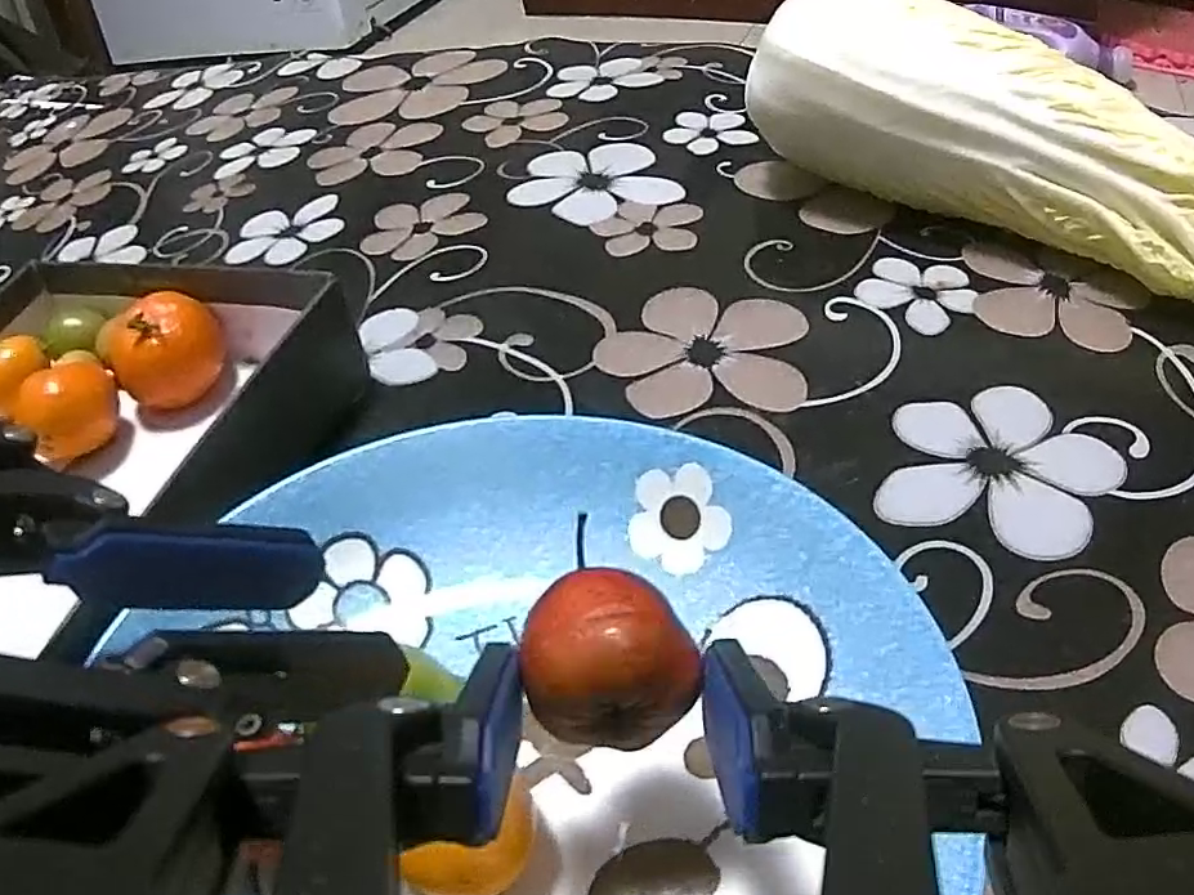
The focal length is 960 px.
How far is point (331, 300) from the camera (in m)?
0.292
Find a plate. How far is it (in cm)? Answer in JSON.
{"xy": [463, 517], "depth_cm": 24.8}
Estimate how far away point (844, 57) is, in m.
0.321
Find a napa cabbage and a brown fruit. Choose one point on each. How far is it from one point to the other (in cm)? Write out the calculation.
Napa cabbage: pixel (991, 156), depth ≈ 30.8 cm
Brown fruit: pixel (609, 662), depth ≈ 13.7 cm
Difference in the image plane ≈ 18.7 cm
Depth difference = 30.8 - 13.7 = 17.1 cm
Distance = sqrt(difference in the image plane^2 + depth difference^2) = sqrt(18.7^2 + 17.1^2) = 25.3 cm
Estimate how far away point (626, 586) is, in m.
0.145
